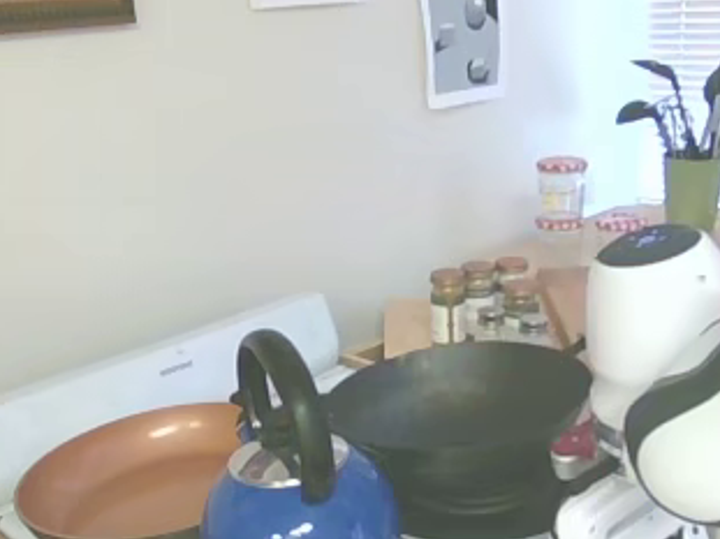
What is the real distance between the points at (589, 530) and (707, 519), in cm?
13.8
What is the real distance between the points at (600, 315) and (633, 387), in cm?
5.5
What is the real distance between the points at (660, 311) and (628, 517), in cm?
17.4
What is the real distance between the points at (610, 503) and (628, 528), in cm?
3.8
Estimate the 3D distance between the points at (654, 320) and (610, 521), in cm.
16.0
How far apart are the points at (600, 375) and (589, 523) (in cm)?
10.6
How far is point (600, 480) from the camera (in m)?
0.652
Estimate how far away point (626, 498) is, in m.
0.657
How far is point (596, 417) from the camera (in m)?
0.658
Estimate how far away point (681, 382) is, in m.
0.501
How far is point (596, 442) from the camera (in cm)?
67.1
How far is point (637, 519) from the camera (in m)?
0.678
